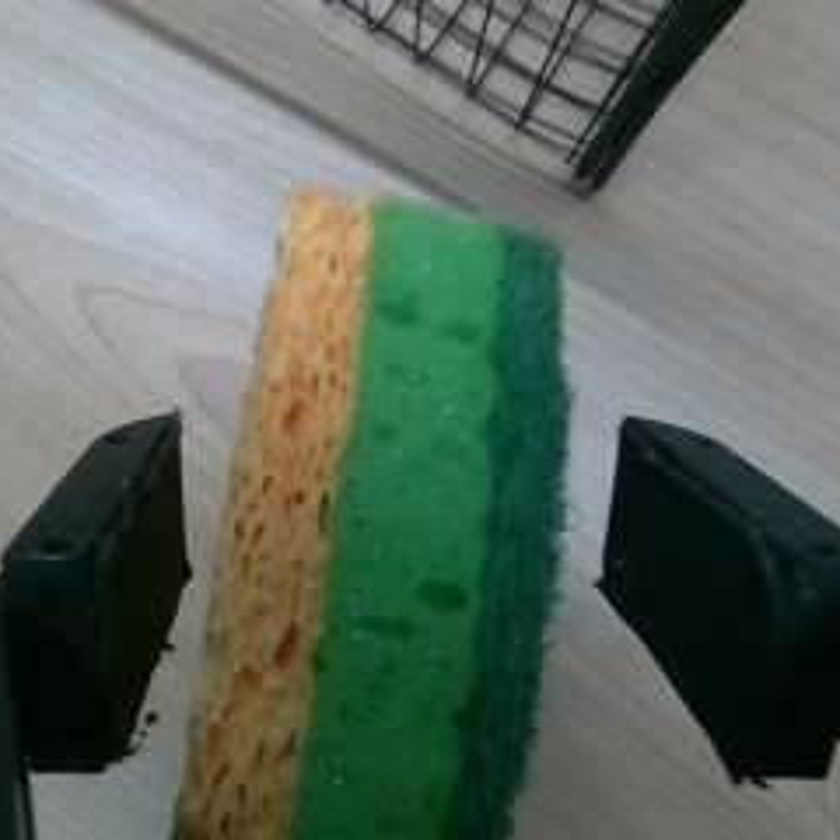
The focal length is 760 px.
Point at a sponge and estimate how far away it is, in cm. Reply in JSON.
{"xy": [362, 726], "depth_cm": 5.8}
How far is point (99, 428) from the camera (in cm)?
16.6
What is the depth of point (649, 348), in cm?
16.1
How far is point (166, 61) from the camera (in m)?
0.18
